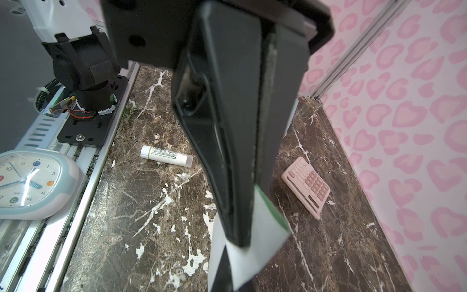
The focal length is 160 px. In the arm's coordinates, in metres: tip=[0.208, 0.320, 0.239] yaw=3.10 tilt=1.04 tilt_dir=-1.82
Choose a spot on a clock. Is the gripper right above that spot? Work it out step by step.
Clock: at (39, 174)
Going straight down, the gripper lands at: (187, 248)
Gap right in the image ≈ -0.232 m
Gap up in the image ≈ 0.090 m
Image right, in the arm's axes = (cos(yaw), sin(yaw)) = (cos(3.10), sin(3.10)) = (-0.999, 0.042)
Image up, in the arm's axes = (-sin(yaw), cos(yaw)) = (-0.042, -0.999)
Move = gap right × image right + gap up × image up = -0.232 × (-0.999, 0.042) + 0.090 × (-0.042, -0.999) = (0.228, -0.100) m
New position = tip + move = (0.208, 0.320) + (0.228, -0.100) = (0.436, 0.220) m
Distance to move = √(0.228² + (-0.100)²) = 0.249 m
Lined up (within 0.02 m)? 0.249 ≥ 0.02, so no
